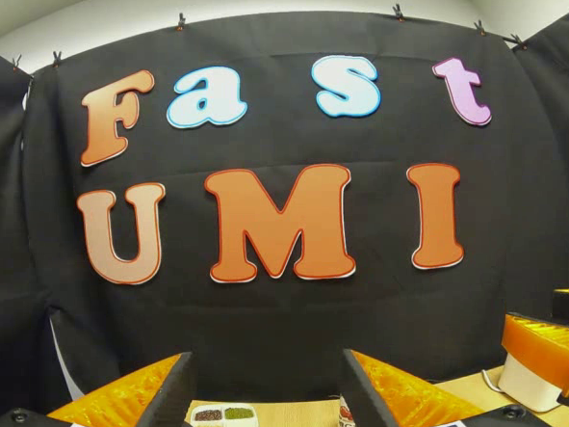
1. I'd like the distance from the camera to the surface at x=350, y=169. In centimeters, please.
76.3 cm
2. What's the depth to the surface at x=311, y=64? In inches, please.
32.1 in
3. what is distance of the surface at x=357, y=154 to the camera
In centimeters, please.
76.8 cm
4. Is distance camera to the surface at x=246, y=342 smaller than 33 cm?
no
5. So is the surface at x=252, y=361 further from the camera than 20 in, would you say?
yes
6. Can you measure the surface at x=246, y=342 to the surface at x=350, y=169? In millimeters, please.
582 mm
